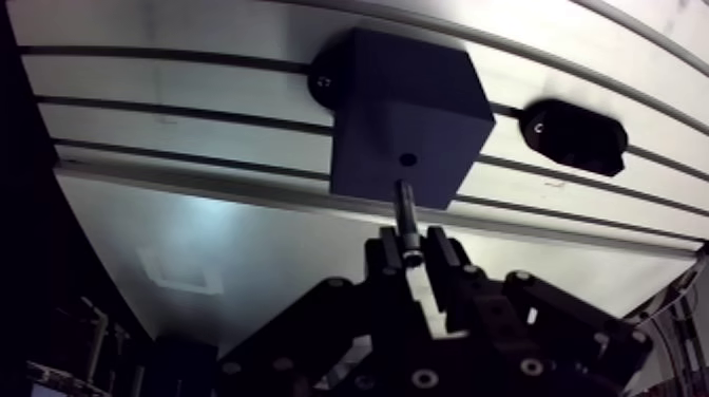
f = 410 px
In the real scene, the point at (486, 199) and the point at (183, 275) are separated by 35.0 centimeters, point to point.
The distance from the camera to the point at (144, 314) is 57.3 centimeters.
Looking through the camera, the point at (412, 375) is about 8.1 centimeters away.
